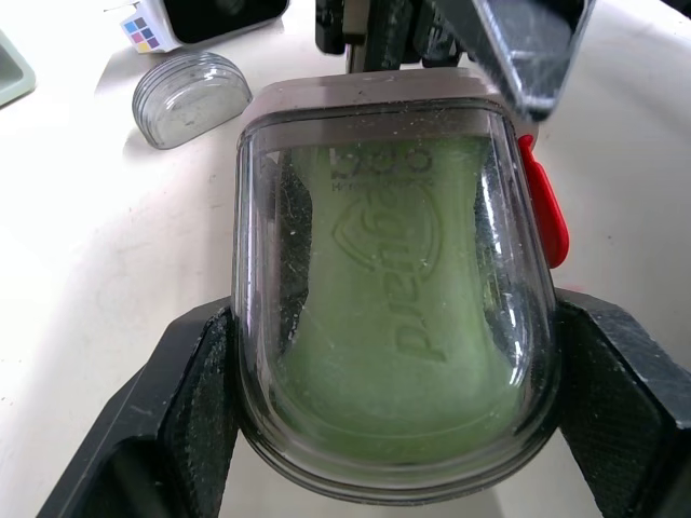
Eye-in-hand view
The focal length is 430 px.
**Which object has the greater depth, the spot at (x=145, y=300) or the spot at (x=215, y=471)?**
The spot at (x=145, y=300).

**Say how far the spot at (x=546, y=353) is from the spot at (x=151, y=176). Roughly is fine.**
0.22 meters.

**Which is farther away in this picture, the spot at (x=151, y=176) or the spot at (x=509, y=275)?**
The spot at (x=151, y=176).

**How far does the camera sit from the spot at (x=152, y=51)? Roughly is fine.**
0.30 meters.

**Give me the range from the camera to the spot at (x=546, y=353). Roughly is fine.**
0.08 meters.

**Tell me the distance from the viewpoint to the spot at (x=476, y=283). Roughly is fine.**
0.08 meters.

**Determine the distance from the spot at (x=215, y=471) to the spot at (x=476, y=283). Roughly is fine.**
0.06 meters.

